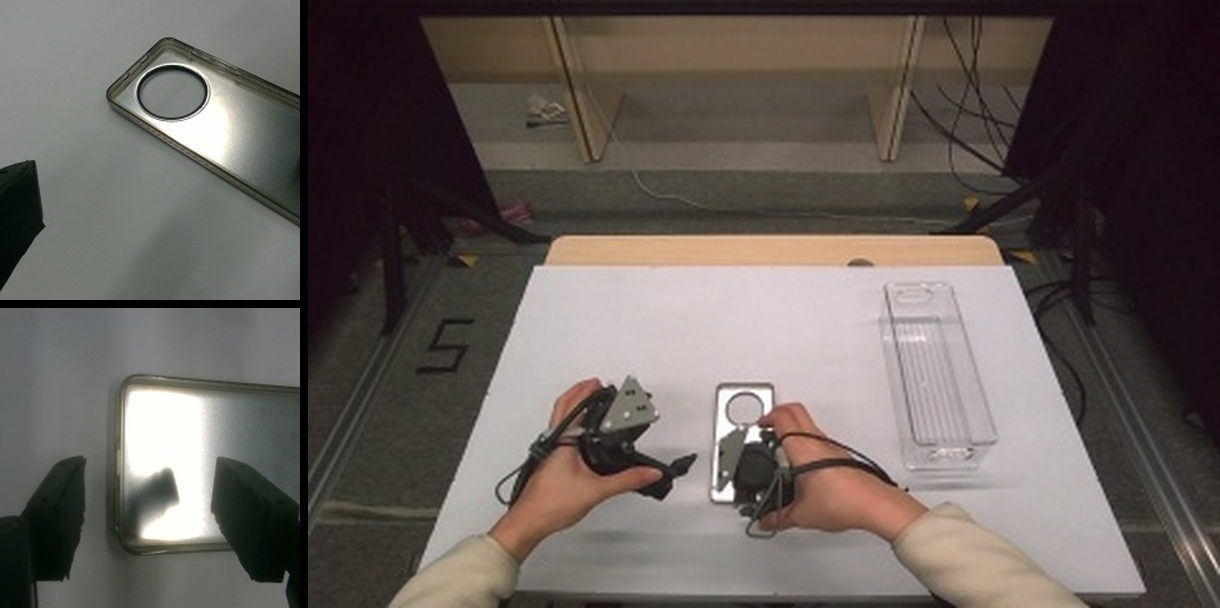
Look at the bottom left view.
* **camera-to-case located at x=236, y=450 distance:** 14.4 centimetres.
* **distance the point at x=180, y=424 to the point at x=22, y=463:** 7.6 centimetres.
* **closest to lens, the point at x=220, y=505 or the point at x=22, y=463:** The point at x=220, y=505.
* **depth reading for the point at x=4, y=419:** 11.3 centimetres.
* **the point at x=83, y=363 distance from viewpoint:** 12.4 centimetres.
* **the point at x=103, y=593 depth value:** 12.2 centimetres.
